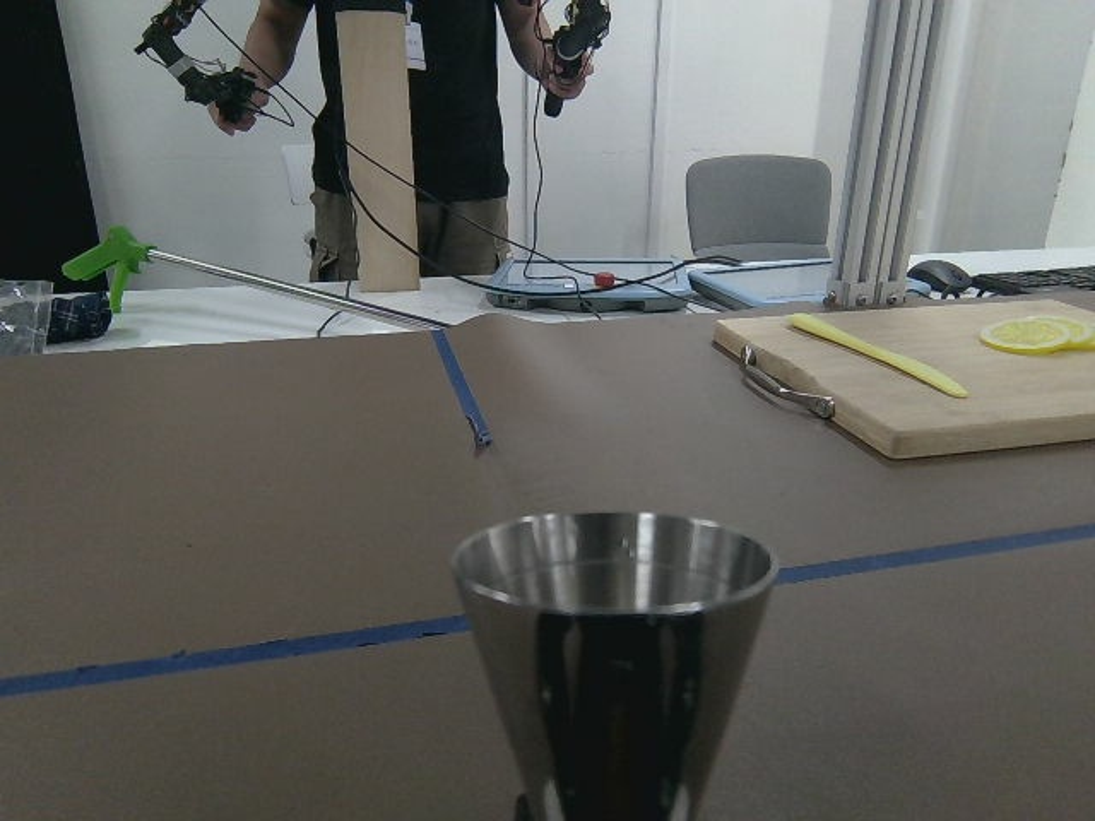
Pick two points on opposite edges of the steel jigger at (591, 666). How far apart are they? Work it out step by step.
True size ≈ 6.0 cm
Edge pixels: (483, 666), (746, 666)
Apparent size = 746 - 483 = 263 px
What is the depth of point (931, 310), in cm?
66.9
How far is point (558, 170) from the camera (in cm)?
256.5
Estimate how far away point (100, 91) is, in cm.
218.6
